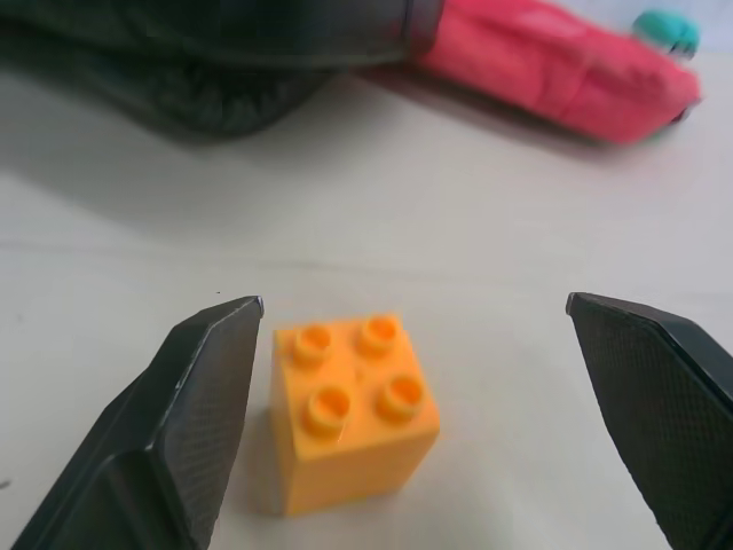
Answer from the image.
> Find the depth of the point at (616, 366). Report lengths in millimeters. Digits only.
82
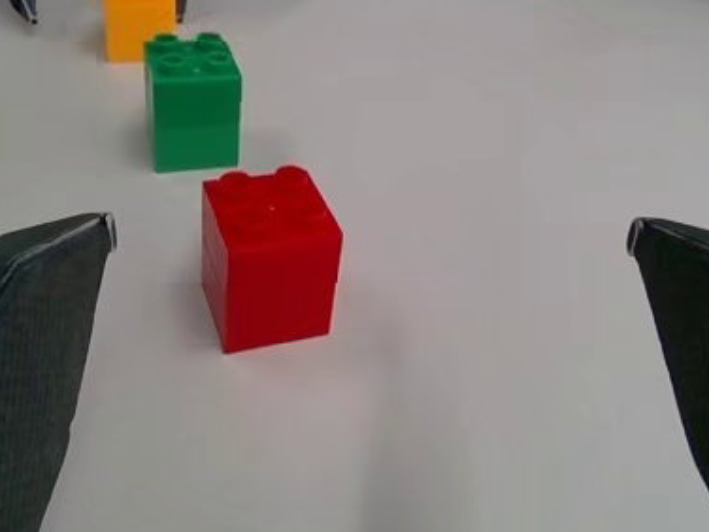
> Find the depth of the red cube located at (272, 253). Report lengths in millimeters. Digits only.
194
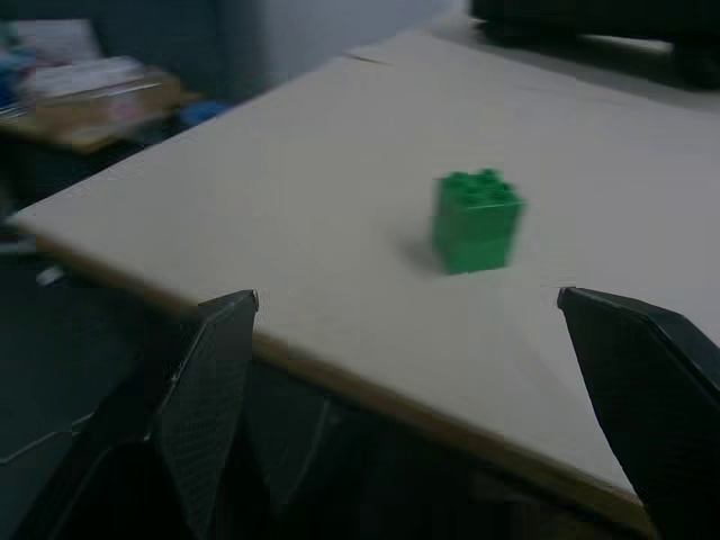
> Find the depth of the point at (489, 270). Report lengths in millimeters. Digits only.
214
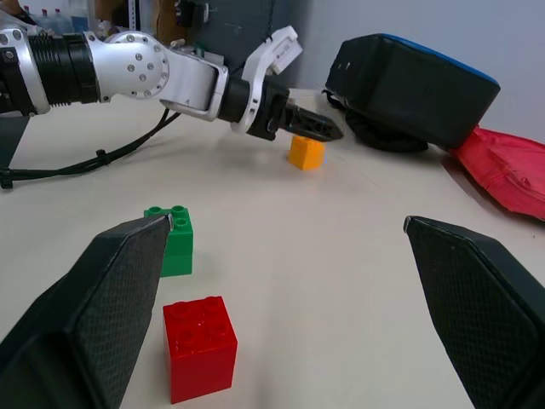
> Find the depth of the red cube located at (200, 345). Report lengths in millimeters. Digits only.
158
